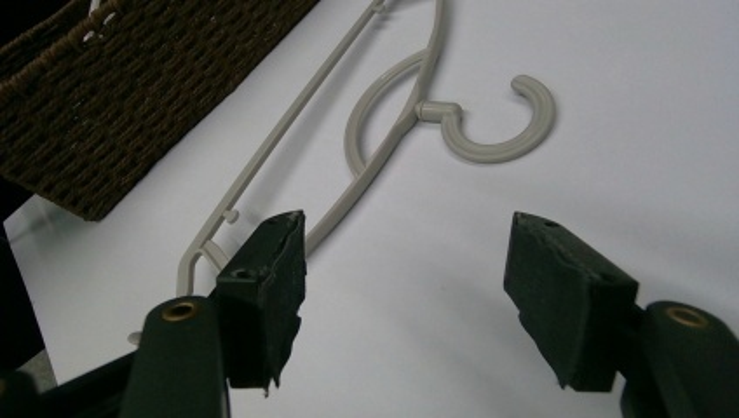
Say the depth of the point at (584, 211). Answer in centimeters.
=> 18 centimeters
Say the depth of the point at (605, 323). Answer in centimeters.
=> 7 centimeters
Say the depth of the point at (412, 35). Answer in centimeters.
=> 32 centimeters
Say the depth of the point at (579, 387). Answer in centimeters.
=> 7 centimeters
Say the depth of the point at (189, 122). Answer in centimeters.
=> 39 centimeters
Say the depth of the point at (227, 39). Answer in centimeters.
=> 39 centimeters
